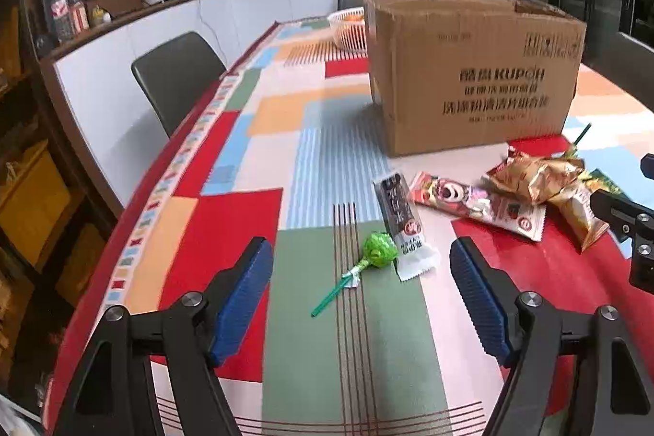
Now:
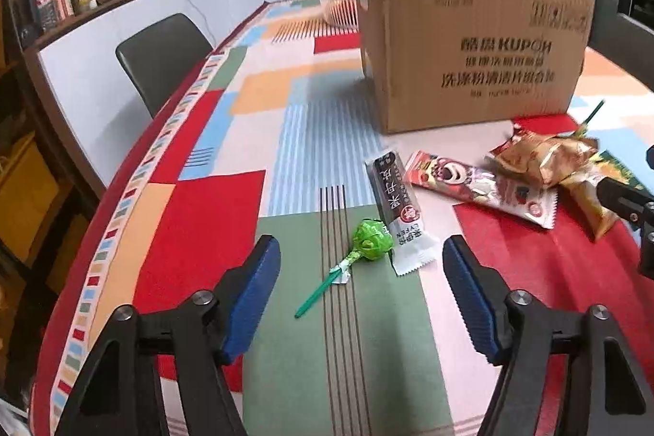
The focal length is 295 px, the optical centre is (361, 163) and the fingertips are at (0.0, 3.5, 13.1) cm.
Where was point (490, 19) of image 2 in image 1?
[486, 52]
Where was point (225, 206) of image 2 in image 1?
[246, 219]
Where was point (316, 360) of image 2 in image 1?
[329, 354]
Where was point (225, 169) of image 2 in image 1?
[245, 186]
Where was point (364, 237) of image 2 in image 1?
[373, 247]
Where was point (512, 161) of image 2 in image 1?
[505, 181]
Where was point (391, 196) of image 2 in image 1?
[396, 212]
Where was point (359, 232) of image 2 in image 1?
[368, 243]
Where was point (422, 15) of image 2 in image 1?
[425, 50]
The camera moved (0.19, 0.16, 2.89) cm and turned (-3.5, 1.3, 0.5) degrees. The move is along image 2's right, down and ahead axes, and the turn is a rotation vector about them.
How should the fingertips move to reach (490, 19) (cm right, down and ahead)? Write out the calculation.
Same point in image 1: (486, 52)
Lens distortion: too large to triangulate
Depth ≈ 20.9 cm
Right of the camera ≈ 10.8 cm
Down from the camera ≈ -12.1 cm
From the fingertips = (right, down, depth) − fingertips = (10.8, -12.1, 20.9) − (0.0, 3.5, 13.1) = (10.8, -15.6, 7.8) cm
Would the fingertips close on that exact spot? no
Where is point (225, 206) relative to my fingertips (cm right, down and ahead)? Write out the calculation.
Same point in image 1: (246, 219)
Lens distortion: too large to triangulate
Depth ≈ 22.7 cm
Right of the camera ≈ -11.4 cm
Down from the camera ≈ 3.5 cm
From the fingertips = (right, down, depth) − fingertips = (-11.4, 3.5, 22.7) − (0.0, 3.5, 13.1) = (-11.4, 0.0, 9.6) cm
Would the fingertips close on that exact spot? no
